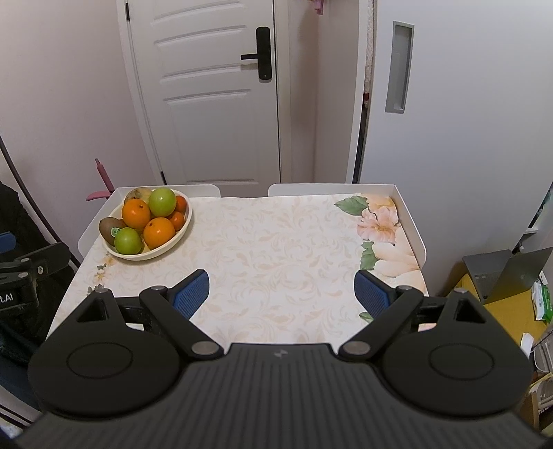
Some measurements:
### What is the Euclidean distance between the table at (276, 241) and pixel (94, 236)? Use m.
0.39

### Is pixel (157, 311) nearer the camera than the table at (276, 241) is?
Yes

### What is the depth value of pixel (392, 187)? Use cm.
52

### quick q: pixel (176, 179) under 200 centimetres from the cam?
Yes

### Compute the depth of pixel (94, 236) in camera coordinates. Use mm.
448

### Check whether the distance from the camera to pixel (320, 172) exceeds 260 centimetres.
No

